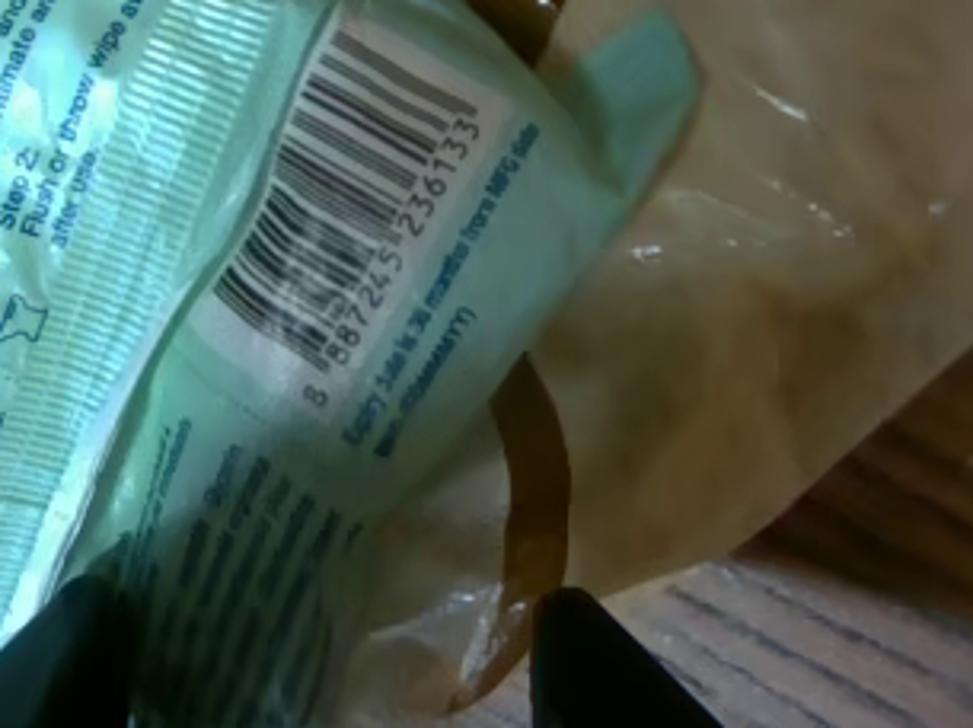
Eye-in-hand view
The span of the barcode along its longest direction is 2.4 cm.
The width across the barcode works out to 1.2 cm.
